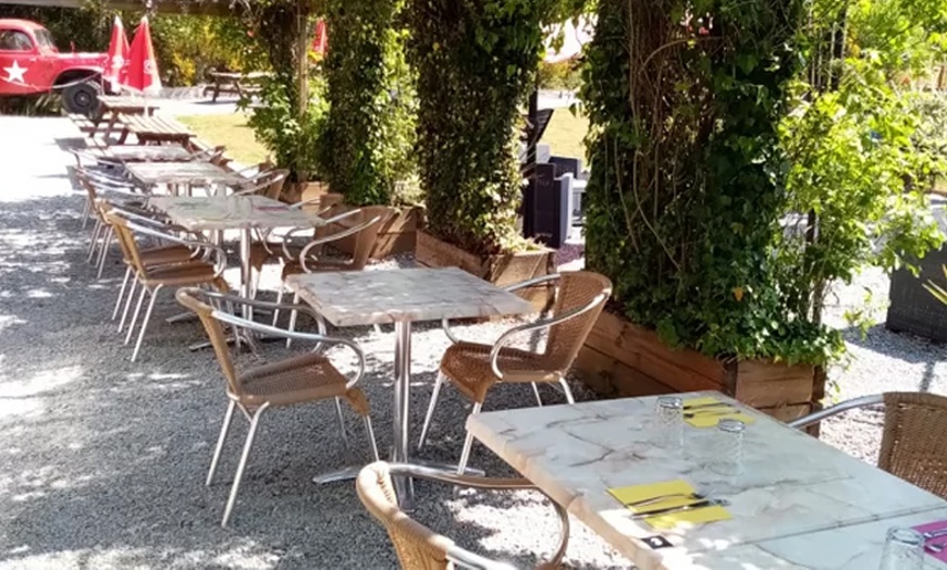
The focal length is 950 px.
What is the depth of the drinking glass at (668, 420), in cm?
214.5
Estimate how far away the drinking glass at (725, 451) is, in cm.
197.8
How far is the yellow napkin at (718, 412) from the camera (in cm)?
228.5
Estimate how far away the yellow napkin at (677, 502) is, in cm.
176.6
